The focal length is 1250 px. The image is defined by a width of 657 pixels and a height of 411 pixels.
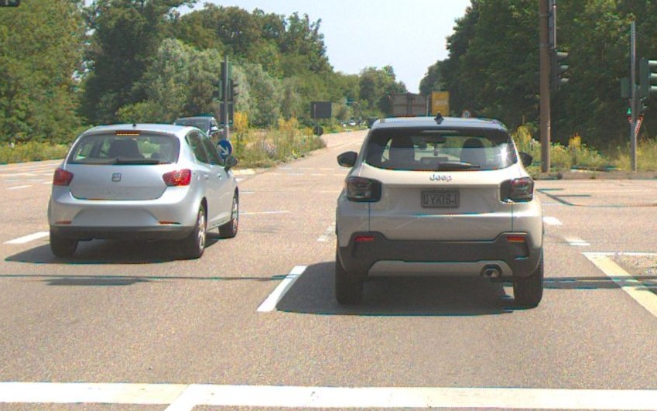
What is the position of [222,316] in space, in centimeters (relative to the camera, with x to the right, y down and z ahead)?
(-82, 83, 1004)

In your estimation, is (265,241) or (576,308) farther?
(265,241)

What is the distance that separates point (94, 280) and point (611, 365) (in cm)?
598

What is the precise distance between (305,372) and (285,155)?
39.3 m

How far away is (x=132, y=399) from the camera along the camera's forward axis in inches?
277

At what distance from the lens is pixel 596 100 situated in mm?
63786

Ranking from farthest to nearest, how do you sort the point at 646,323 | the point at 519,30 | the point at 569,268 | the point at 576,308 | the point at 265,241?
1. the point at 519,30
2. the point at 265,241
3. the point at 569,268
4. the point at 576,308
5. the point at 646,323

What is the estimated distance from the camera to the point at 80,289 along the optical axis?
1154 cm

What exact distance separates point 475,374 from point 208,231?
7.51m

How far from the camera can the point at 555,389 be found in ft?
23.7

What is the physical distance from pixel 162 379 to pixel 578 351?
2.79m

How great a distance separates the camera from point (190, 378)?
7.64 metres

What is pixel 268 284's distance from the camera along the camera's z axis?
11989 millimetres

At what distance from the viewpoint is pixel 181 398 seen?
716 cm

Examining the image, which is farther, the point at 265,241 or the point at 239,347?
the point at 265,241

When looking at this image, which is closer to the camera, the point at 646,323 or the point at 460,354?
the point at 460,354

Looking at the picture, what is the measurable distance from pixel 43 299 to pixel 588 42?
55.5 m

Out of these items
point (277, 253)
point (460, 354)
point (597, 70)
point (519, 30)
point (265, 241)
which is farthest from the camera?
point (519, 30)

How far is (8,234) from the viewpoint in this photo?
670 inches

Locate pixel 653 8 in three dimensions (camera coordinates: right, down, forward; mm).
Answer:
(15403, -8846, 57893)

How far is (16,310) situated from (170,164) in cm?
322

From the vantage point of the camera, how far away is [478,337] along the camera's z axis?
29.6 ft

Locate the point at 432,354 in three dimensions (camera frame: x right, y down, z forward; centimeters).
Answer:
(70, 95, 842)
